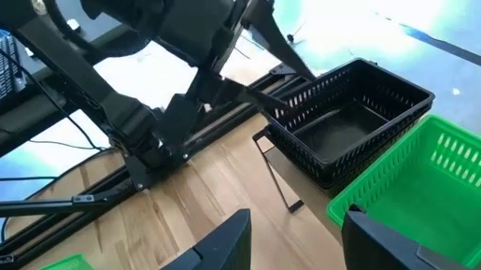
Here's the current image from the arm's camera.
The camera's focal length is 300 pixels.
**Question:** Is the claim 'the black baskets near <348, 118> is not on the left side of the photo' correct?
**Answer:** yes

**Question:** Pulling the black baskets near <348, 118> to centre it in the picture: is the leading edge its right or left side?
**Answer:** left

